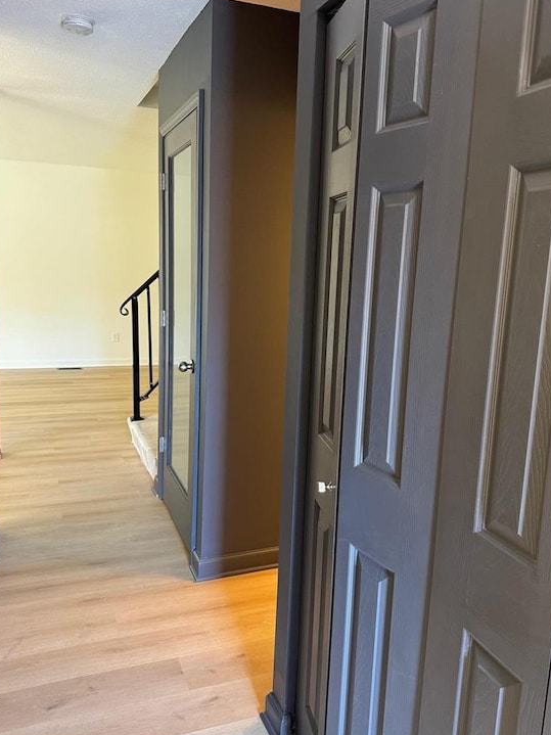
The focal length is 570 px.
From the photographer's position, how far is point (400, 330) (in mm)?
1145

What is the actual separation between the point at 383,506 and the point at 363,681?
1.43ft

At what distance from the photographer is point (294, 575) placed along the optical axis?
66.3 inches

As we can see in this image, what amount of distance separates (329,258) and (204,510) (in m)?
1.57

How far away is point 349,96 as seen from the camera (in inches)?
51.1

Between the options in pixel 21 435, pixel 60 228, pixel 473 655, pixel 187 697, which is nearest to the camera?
pixel 473 655

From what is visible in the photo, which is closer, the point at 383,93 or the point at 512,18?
the point at 512,18

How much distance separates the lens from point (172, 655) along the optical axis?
2171mm

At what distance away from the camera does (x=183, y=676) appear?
2066 mm

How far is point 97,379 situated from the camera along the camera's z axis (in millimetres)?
6525

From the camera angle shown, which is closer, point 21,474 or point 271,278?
point 271,278

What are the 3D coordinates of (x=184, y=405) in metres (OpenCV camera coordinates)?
(-0.47, 0.19, 2.95)

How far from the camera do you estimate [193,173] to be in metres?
2.57

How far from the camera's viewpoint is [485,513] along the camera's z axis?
97cm

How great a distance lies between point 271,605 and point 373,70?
7.00ft

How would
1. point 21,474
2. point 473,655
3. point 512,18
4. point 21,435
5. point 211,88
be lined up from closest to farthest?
point 512,18 < point 473,655 < point 211,88 < point 21,474 < point 21,435

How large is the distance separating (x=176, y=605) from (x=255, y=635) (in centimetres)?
40

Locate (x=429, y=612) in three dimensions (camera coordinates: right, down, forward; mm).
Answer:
(301, 479, 1113)

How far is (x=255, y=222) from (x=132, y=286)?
5.06 metres

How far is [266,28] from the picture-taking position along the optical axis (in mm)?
2327

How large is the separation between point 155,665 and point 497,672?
1523 millimetres

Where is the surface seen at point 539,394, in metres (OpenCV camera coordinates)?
(0.40, 0.04, 0.86)
